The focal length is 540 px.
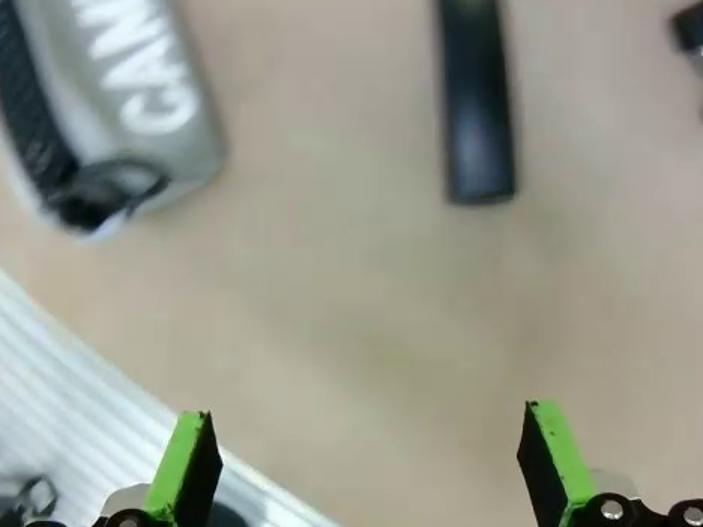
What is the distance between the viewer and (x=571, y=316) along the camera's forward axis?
26.2 cm

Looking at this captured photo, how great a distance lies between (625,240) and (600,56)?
0.299 feet

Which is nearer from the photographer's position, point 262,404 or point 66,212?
point 66,212

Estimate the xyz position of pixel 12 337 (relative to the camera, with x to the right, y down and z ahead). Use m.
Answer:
(-0.369, 0.078, 0.513)

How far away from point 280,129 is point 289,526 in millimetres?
402

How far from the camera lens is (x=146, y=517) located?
3.60 inches

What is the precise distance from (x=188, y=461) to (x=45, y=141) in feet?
0.511

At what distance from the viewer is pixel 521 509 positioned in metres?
0.294

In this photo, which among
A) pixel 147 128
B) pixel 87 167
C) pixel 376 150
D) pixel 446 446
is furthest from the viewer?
pixel 446 446

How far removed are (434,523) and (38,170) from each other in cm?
29.0

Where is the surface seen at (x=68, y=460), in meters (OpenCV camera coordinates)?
(-0.324, 0.224, 0.540)

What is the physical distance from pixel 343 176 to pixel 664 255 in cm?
16.8

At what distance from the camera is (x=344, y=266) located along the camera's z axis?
0.279 m

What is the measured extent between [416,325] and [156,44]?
0.631 feet

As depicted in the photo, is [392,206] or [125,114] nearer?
[125,114]

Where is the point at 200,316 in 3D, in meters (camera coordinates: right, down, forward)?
(-0.086, 0.030, 0.303)

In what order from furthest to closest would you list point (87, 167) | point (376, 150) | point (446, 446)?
point (446, 446) > point (376, 150) > point (87, 167)

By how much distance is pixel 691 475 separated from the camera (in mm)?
268

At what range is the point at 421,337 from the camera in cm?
28.0

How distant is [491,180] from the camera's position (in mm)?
207

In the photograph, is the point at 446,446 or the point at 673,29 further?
the point at 446,446

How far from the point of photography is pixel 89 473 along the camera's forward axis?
538 mm

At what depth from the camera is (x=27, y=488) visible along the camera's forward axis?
0.535 meters
